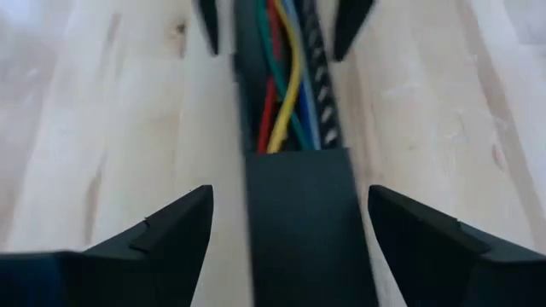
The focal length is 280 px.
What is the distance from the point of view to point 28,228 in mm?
152

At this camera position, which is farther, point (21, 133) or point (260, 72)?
point (21, 133)

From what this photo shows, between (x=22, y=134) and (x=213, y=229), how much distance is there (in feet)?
0.451

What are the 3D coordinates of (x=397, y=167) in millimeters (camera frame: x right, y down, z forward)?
(83, 10, 180)

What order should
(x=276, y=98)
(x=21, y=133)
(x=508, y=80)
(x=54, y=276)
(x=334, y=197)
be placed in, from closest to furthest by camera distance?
(x=54, y=276), (x=334, y=197), (x=276, y=98), (x=21, y=133), (x=508, y=80)

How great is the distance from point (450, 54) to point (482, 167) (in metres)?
0.095

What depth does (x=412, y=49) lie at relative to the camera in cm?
21.6

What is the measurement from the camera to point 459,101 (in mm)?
201

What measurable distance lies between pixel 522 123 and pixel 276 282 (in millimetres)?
215

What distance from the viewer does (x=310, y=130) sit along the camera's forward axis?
13.3 cm

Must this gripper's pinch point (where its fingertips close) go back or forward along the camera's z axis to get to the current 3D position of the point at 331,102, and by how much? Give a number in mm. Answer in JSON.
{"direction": "forward", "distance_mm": 29}

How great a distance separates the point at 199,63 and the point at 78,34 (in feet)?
0.311

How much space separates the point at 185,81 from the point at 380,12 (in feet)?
0.557

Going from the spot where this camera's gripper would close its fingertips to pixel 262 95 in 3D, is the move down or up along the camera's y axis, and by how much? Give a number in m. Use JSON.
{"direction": "up", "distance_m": 0.047}

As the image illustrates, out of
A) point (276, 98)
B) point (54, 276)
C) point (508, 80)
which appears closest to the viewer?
point (54, 276)

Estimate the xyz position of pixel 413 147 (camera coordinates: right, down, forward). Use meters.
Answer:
(0.096, -0.004, 0.186)

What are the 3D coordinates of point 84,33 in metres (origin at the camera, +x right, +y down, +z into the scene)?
(-0.141, -0.089, 0.205)

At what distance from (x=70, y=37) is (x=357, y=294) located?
0.250 m

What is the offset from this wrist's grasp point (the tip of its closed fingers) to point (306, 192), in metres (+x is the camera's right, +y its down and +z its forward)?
(0.004, -0.001, 0.009)

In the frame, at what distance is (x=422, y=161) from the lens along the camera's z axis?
18.3 centimetres

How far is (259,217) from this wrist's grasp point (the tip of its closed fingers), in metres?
0.018

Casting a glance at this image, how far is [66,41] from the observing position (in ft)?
0.660

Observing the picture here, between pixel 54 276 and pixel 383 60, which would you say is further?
pixel 383 60

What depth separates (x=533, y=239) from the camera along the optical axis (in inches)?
6.61

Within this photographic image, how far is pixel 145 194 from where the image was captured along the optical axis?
0.163 m

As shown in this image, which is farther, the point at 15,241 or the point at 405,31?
the point at 405,31

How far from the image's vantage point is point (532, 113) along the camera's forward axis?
7.91 inches
